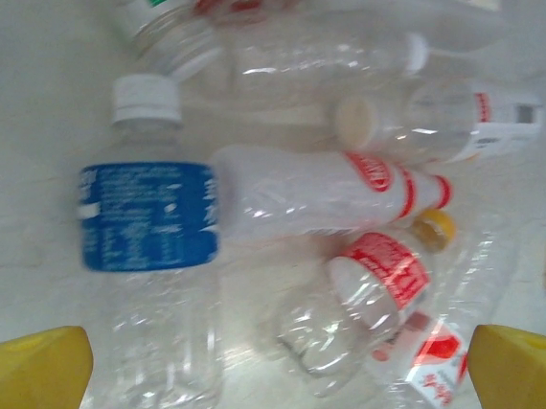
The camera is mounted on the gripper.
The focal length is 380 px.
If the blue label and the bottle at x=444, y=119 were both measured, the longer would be the bottle.
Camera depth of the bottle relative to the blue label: farther.
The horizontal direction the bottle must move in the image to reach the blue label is left.
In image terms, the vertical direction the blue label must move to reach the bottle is up.
